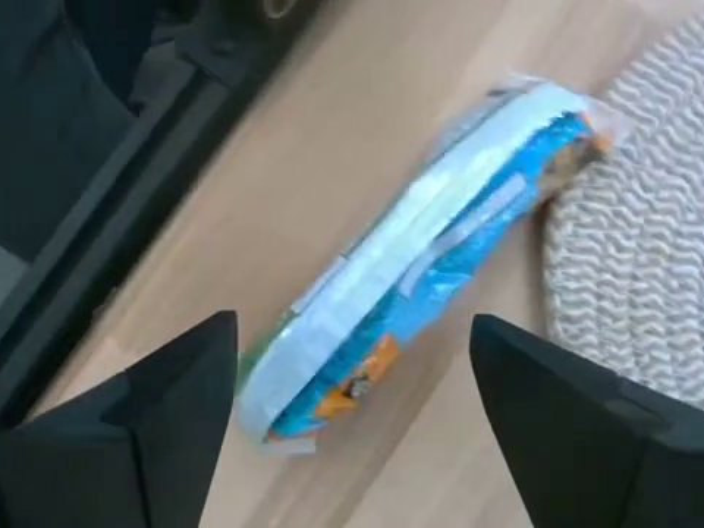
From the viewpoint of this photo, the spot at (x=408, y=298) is 0.127 m away.
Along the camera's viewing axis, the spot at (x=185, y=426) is 0.071 m out.
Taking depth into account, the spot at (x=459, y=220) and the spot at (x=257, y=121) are 0.072 m apart.
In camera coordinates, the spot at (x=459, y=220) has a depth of 0.127 m.
